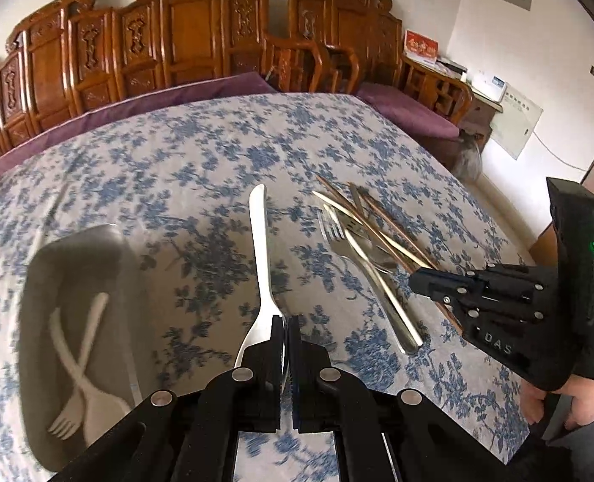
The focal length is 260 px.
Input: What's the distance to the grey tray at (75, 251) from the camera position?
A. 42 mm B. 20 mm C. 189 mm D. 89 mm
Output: C.
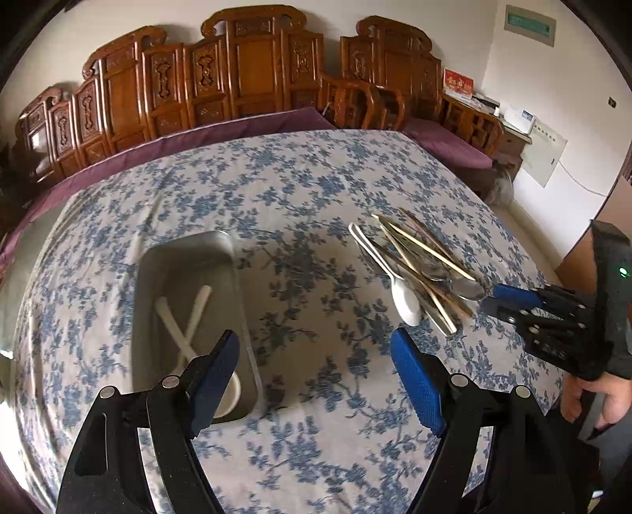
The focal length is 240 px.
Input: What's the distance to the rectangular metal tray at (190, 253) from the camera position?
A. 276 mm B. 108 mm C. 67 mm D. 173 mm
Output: A.
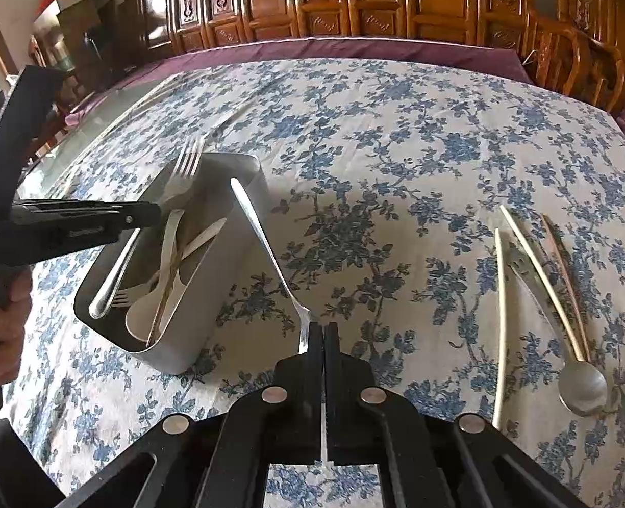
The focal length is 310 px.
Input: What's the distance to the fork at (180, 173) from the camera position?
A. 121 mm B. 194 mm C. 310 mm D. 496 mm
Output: C.
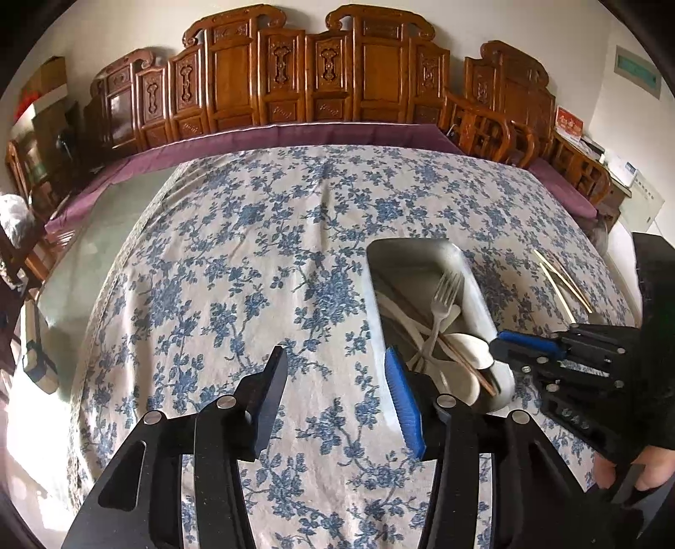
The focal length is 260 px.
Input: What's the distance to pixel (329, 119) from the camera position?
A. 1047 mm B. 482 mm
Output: A.
